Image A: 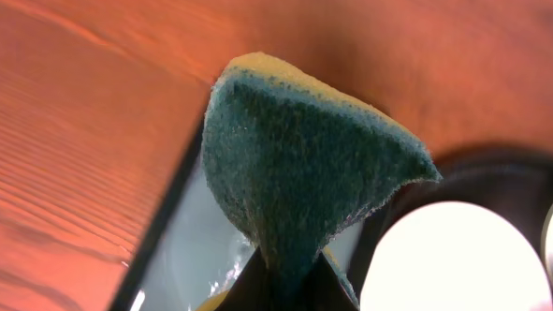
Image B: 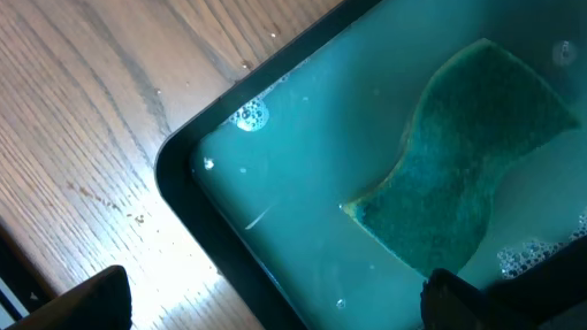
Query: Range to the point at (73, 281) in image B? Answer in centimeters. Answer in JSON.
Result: {"estimate_cm": 25.4}
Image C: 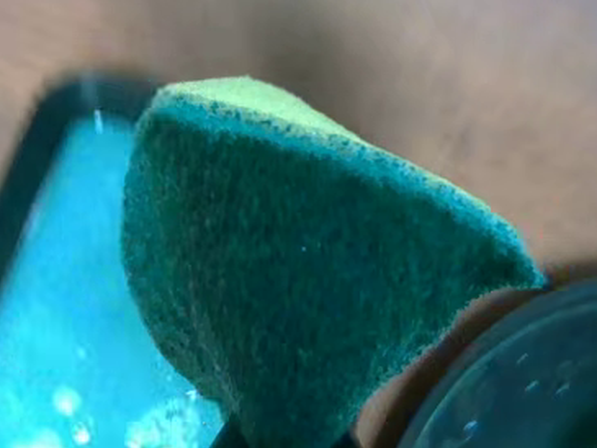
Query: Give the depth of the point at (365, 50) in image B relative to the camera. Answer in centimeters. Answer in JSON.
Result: {"estimate_cm": 20.9}
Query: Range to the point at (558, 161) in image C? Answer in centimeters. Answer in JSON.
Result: {"estimate_cm": 33.9}
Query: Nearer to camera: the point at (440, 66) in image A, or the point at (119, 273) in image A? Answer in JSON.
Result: {"estimate": "point at (119, 273) in image A"}
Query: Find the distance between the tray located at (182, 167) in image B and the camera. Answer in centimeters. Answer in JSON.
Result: {"estimate_cm": 21.6}
